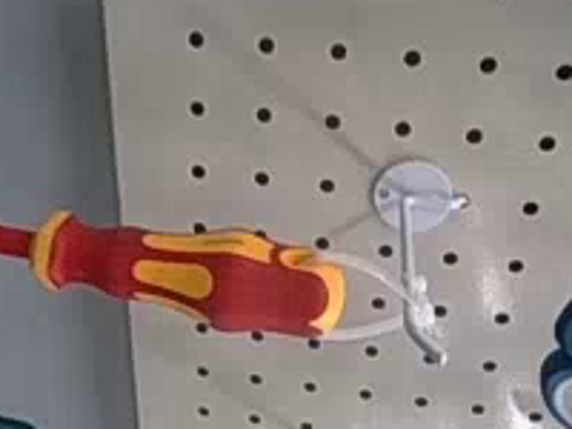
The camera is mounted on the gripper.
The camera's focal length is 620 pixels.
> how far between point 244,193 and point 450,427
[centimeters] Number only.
16.6
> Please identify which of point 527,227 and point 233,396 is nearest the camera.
point 527,227
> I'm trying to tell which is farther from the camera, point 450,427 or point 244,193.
point 450,427
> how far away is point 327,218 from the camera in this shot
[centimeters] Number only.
27.8
